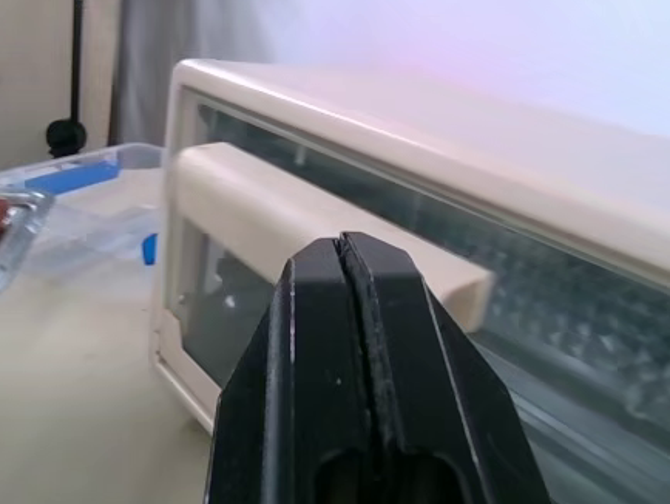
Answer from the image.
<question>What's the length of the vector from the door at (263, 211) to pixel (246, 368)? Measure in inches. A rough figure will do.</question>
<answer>That's roughly 6 inches.</answer>
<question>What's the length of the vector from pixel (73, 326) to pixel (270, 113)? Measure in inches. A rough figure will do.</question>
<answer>That's roughly 9 inches.</answer>
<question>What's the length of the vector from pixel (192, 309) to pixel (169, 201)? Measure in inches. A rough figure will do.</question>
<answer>That's roughly 2 inches.</answer>
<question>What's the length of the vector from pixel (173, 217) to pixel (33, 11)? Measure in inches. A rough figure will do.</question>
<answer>That's roughly 28 inches.</answer>
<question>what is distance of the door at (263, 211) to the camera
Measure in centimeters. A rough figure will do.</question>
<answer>It's roughly 22 centimeters from the lens.</answer>
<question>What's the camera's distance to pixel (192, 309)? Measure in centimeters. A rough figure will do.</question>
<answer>I'd estimate 32 centimeters.</answer>
